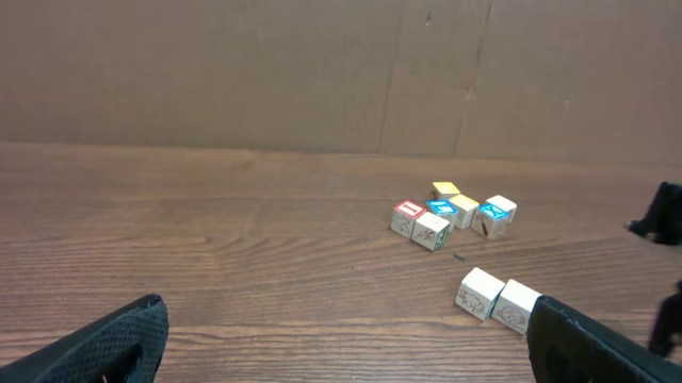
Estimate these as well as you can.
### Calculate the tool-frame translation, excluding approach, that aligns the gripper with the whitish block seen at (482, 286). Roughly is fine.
right: 13 cm / down: 14 cm

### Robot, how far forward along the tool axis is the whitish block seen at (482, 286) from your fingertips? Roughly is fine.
approximately 17 cm

